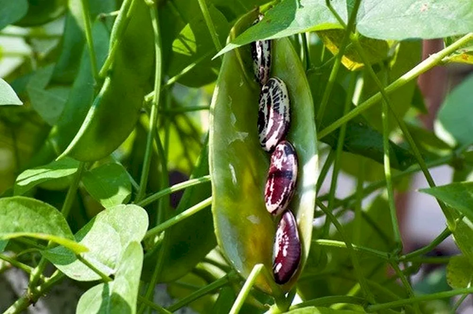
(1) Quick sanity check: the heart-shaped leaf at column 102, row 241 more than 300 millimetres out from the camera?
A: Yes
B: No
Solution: A
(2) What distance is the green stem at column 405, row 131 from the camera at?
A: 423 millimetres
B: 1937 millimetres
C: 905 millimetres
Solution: A
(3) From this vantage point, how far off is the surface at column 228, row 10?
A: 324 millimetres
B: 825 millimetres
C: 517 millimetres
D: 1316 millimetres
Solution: C
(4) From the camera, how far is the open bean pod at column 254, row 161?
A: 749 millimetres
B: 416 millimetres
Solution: B
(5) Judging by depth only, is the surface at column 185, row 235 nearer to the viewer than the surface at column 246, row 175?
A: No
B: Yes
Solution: A
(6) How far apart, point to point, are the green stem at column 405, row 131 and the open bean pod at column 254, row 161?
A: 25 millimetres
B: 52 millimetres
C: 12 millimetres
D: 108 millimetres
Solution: B
